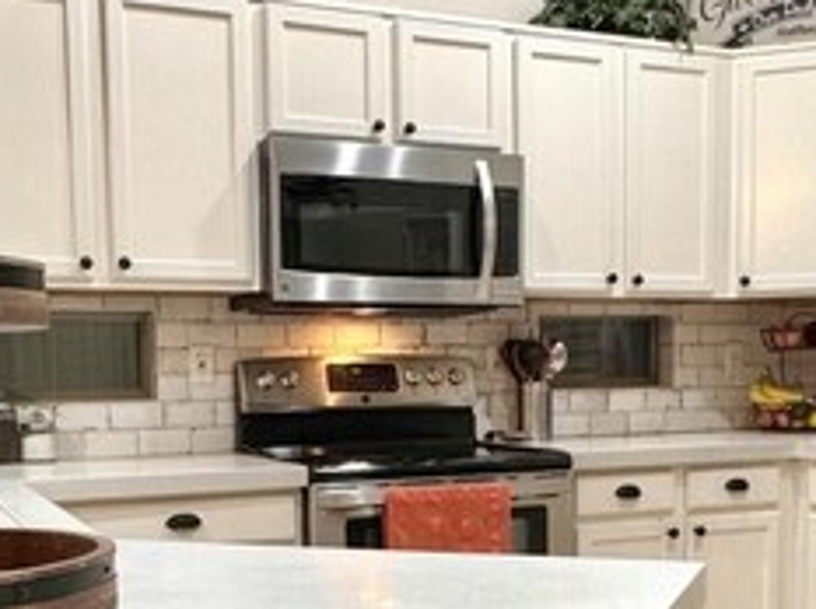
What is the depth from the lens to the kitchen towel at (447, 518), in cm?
338.5
